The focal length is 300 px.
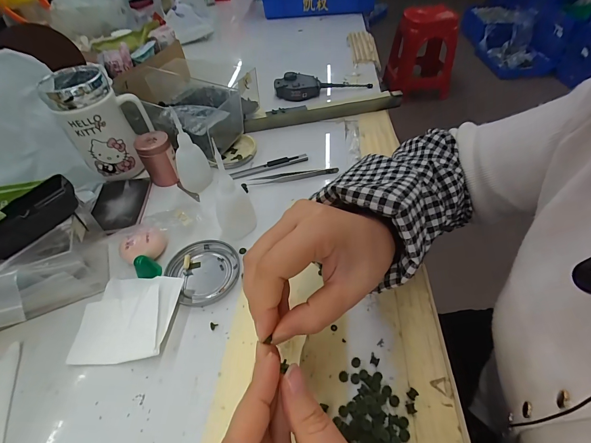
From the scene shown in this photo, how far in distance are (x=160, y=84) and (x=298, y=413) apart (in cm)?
56.0

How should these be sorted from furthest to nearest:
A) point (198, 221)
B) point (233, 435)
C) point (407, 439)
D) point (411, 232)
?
point (198, 221) → point (407, 439) → point (411, 232) → point (233, 435)

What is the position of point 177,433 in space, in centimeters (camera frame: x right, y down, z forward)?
(-9.3, 16.6, 23.6)

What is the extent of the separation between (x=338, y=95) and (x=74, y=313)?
1.819 ft

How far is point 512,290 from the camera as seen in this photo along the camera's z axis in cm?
24.9

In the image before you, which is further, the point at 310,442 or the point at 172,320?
the point at 172,320

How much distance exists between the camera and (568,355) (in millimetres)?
189

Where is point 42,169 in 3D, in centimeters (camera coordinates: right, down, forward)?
(-34.9, -7.1, 41.4)

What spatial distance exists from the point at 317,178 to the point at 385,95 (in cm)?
21.7

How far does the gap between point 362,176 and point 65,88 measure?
1.169 ft

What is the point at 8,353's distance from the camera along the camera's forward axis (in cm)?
27.8

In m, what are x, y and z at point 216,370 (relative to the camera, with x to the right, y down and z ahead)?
(-0.069, 0.132, 0.265)

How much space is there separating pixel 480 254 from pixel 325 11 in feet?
2.939

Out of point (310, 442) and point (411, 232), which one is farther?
point (411, 232)

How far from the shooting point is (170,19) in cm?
79.3

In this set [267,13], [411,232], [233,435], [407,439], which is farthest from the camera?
[267,13]

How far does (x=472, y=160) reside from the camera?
0.310 metres

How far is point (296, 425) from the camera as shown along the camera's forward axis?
0.143 meters

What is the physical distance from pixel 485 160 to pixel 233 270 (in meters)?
0.282

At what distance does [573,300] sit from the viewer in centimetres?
19.1

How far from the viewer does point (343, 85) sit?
59.3 cm

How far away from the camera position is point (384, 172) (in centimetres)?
25.7

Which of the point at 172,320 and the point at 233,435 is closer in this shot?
the point at 233,435
